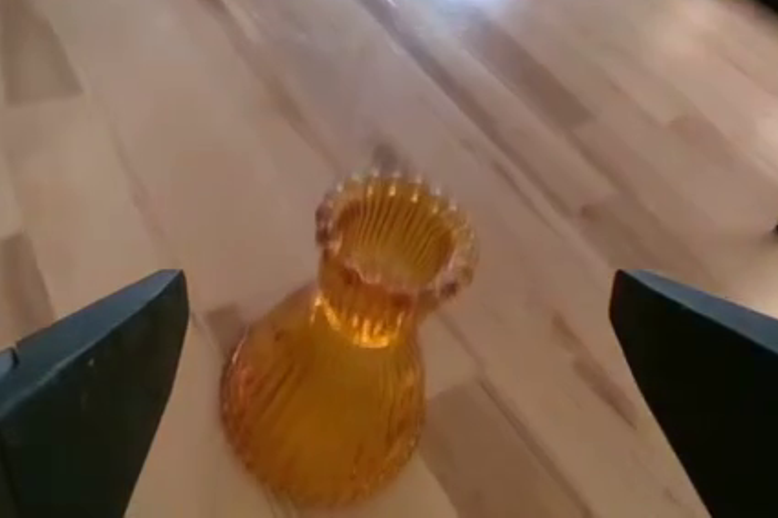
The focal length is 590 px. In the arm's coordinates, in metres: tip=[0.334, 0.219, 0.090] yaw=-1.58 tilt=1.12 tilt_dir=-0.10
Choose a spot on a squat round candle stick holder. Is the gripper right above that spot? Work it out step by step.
Squat round candle stick holder: at (326, 374)
Going straight down, the gripper lands at: (351, 421)
Error right in the image ≈ -0.008 m
Error up in the image ≈ 0.007 m
Image right, in the arm's axes = (cos(yaw), sin(yaw)) = (cos(-1.58), sin(-1.58)) = (-0.009, -1.000)
Image up, in the arm's axes = (-sin(yaw), cos(yaw)) = (1.000, -0.009)
Move = error right * image right + error up * image up = -0.008 * (-0.009, -1.000) + 0.007 * (1.000, -0.009) = (0.007, 0.008) m
Target = tip + move = (0.334, 0.219) + (0.007, 0.008) = (0.341, 0.227) m
Distance to move = sqrt(0.007^2 + 0.008^2) = 0.011 m
Lined up (within 0.02 m)? 0.011 < 0.02, so yes
